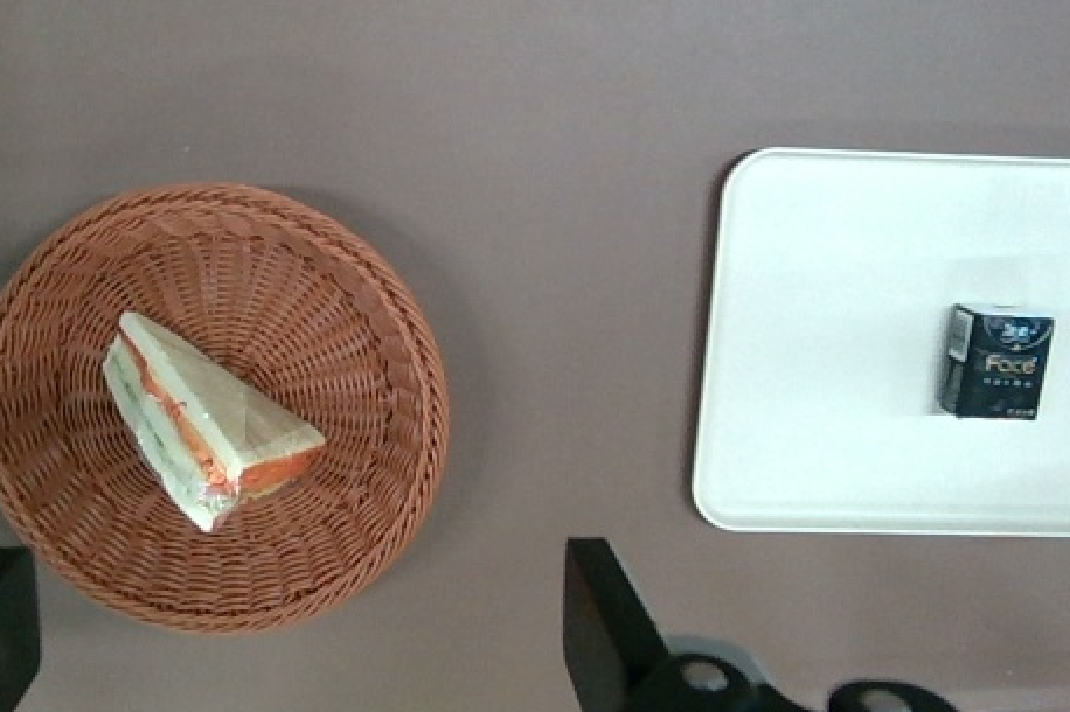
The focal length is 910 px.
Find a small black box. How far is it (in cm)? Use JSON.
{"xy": [1001, 363], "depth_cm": 58.5}
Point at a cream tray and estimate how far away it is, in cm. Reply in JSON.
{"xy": [832, 384], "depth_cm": 61.5}
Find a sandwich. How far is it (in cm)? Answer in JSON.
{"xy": [204, 426], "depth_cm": 50.4}
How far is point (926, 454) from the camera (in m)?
0.626
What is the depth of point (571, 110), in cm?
57.8
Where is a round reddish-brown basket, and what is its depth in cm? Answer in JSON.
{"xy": [367, 500], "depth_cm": 59.7}
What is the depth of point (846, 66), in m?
0.576
